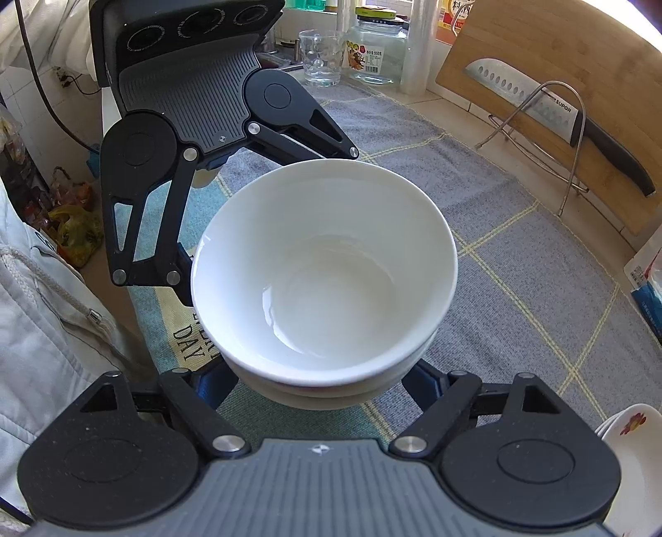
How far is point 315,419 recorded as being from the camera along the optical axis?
0.178 m

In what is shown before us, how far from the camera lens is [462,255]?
247mm

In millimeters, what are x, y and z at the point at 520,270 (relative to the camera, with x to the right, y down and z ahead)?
(182, -10, 240)

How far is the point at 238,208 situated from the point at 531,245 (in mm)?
280

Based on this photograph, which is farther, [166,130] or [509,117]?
[509,117]

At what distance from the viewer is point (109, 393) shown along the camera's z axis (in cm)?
7.1

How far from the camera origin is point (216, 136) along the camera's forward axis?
0.148 metres

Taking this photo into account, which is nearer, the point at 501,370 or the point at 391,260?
the point at 391,260

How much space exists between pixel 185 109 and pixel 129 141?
35 millimetres

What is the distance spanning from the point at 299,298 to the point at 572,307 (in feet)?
0.842

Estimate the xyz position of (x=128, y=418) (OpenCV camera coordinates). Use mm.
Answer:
(-44, 31, 56)

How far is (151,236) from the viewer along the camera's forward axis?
0.260 m

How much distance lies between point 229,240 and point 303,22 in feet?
2.707

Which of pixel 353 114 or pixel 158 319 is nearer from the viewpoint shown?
pixel 158 319

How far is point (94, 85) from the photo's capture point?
1078 mm

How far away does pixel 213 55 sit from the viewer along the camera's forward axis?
0.136 meters

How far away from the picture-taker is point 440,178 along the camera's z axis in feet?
1.001

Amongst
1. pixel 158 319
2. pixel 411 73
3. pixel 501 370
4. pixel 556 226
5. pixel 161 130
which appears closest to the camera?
pixel 161 130

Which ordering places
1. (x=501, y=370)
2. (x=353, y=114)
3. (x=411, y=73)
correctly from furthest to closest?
(x=411, y=73) → (x=353, y=114) → (x=501, y=370)

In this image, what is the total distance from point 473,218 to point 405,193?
0.181 meters

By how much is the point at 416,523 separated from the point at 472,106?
588 millimetres

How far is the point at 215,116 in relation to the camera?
147mm

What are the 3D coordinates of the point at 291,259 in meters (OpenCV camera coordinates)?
(-0.015, -0.012, 0.159)
